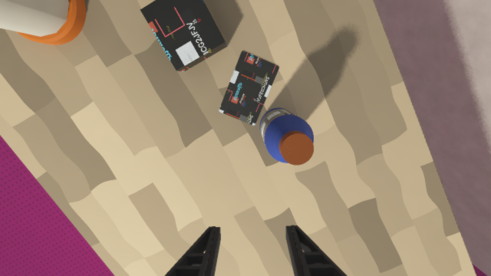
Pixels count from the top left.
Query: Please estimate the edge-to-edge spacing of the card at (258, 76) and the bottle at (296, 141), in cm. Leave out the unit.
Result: 0.5
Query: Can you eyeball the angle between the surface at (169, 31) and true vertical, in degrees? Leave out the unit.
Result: 90
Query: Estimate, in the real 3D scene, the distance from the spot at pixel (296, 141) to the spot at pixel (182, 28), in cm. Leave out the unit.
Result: 17.8
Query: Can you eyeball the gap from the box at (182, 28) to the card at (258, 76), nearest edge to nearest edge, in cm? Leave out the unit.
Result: 1.9
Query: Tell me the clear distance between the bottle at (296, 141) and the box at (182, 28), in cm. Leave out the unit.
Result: 9.9
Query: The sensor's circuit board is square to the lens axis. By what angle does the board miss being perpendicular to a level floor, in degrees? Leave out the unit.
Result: 77
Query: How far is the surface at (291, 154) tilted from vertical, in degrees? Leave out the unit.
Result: 90
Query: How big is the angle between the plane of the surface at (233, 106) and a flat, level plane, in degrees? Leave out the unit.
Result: 0
